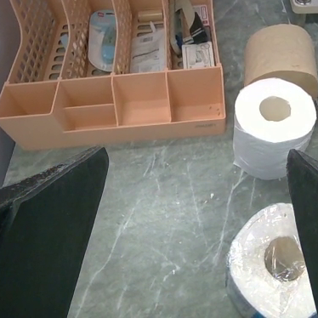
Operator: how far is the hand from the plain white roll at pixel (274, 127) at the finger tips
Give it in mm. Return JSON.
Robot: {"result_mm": 278}
